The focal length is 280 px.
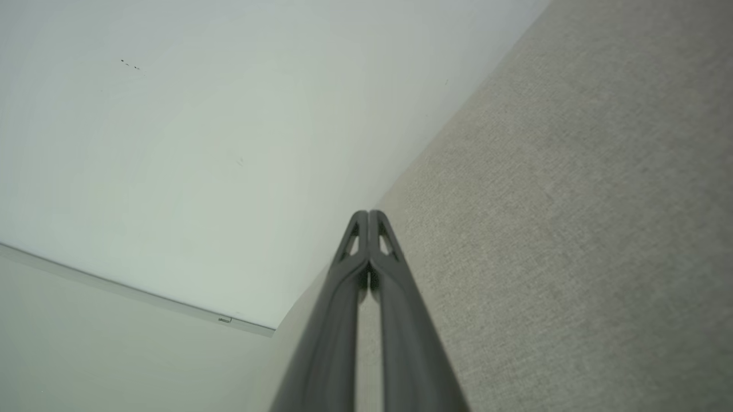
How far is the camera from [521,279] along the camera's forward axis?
0.178 metres

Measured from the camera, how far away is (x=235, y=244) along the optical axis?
2.535ft

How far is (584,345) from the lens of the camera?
0.135m

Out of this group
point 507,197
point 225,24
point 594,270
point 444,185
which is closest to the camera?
point 594,270

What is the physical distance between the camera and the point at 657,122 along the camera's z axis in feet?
0.490

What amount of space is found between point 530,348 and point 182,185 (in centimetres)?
74.2

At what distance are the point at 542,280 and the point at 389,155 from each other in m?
0.474

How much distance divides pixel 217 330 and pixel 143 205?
1.688ft

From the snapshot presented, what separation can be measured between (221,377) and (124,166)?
693 mm

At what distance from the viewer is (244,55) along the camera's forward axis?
0.504 metres

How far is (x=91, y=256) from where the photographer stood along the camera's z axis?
80.1 centimetres

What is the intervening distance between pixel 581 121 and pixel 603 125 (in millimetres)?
17

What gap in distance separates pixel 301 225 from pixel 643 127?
2.187ft

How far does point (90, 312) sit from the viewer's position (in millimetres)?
807

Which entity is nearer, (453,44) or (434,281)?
(434,281)

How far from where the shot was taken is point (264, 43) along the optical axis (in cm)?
49.3

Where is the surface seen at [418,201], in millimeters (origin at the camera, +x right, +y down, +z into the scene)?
(65, -2, 343)

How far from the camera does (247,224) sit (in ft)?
2.395

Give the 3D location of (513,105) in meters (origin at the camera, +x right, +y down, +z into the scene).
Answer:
(0.143, -0.094, 0.269)

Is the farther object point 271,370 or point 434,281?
point 271,370

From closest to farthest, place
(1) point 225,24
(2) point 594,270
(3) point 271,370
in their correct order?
1. (2) point 594,270
2. (1) point 225,24
3. (3) point 271,370

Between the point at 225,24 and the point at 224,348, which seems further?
the point at 224,348

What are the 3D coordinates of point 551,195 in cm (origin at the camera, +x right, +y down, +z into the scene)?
(12.4, -0.4, 18.6)
